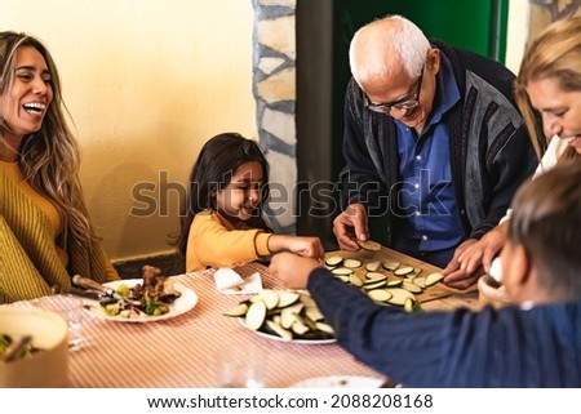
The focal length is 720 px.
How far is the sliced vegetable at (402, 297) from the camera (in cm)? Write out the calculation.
Edges: (389, 299), (415, 299)
True size ≈ 6.0 cm
Size in the image = 415 − 389 = 26 px
Depth = focal length × true size ÷ size in the image = 720 × 6.0 ÷ 26 = 166.2 cm
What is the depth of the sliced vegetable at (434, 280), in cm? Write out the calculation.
Edges: (424, 283), (442, 275)
True size ≈ 5.2 cm
Size in the image = √((442 − 424)² + (283 − 275)²) = 20 px
Depth = focal length × true size ÷ size in the image = 720 × 5.2 ÷ 20 = 187.2 cm
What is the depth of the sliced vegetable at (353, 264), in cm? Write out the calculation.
Edges: (343, 262), (361, 264)
True size ≈ 5.0 cm
Size in the image = √((361 − 343)² + (264 − 262)²) = 18 px
Depth = focal length × true size ÷ size in the image = 720 × 5.0 ÷ 18 = 200.0 cm
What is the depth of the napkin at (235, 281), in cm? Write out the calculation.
Edges: (213, 279), (262, 282)
True size ≈ 12.1 cm
Size in the image = √((262 − 213)² + (282 − 279)²) = 49 px
Depth = focal length × true size ÷ size in the image = 720 × 12.1 ÷ 49 = 177.8 cm
